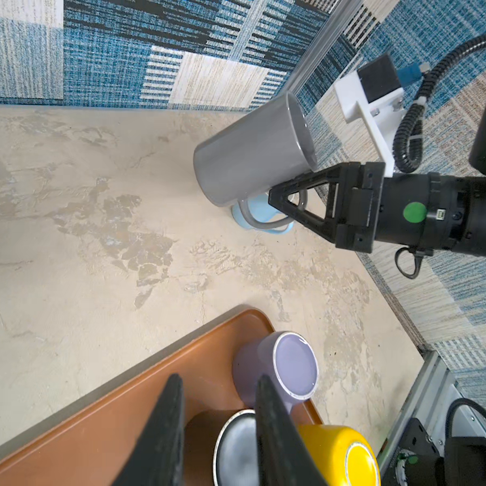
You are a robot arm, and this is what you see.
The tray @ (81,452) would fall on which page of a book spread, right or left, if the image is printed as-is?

left

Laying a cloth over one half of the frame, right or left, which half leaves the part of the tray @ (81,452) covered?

left

